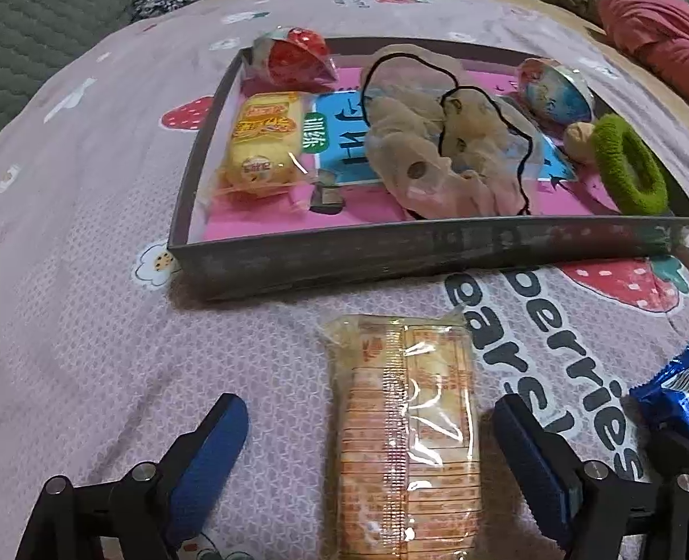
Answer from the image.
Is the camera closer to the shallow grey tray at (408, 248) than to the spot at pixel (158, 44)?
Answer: yes
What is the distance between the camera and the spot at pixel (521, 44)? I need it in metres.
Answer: 0.333 metres, roughly.
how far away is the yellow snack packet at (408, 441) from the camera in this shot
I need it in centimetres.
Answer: About 8.6 centimetres from the camera.
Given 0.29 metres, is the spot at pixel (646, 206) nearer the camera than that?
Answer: yes
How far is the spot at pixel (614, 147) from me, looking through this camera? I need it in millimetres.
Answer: It's 153 millimetres away.
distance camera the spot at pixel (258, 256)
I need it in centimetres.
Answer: About 13.1 centimetres.
